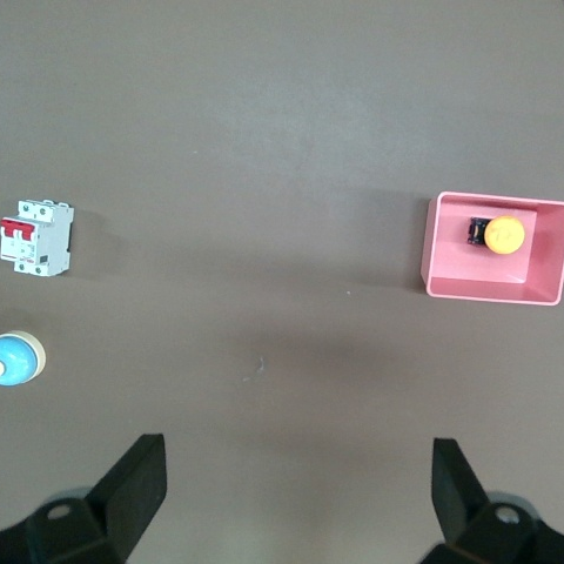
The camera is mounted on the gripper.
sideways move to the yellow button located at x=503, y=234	right: 0.184 metres
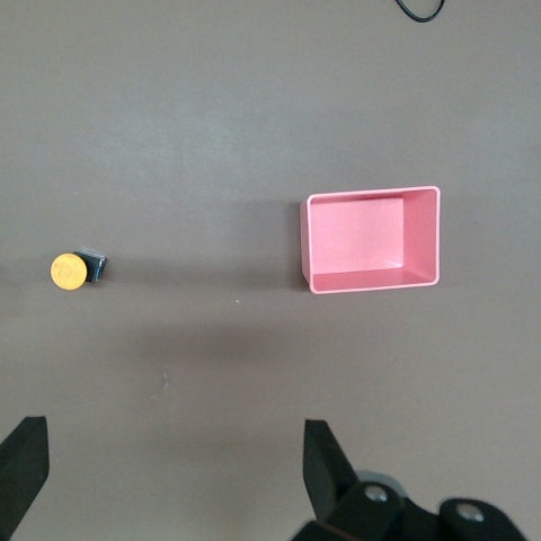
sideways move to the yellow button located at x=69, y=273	left: 0.133 metres
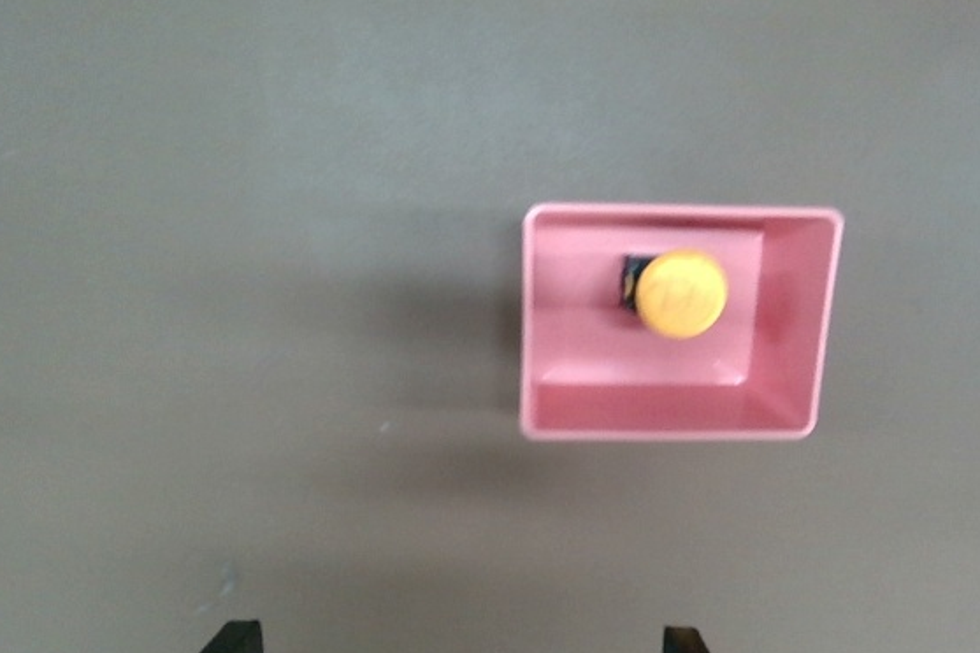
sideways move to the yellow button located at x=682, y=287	right: 0.086 metres
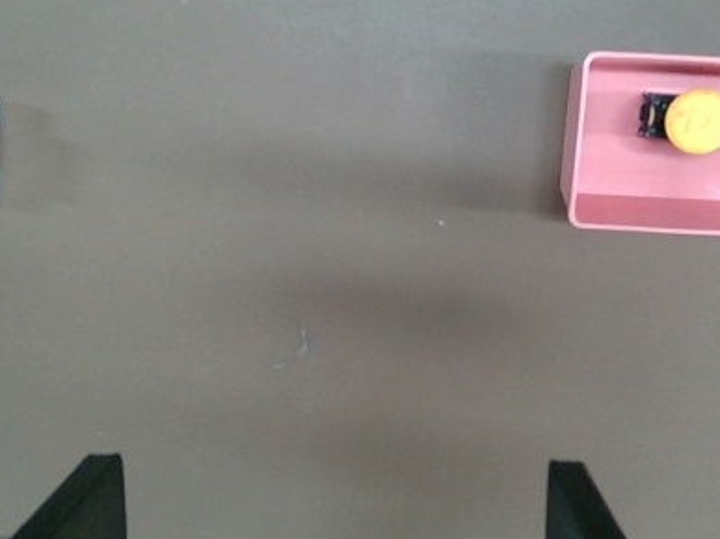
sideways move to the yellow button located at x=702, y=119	right: 0.198 metres
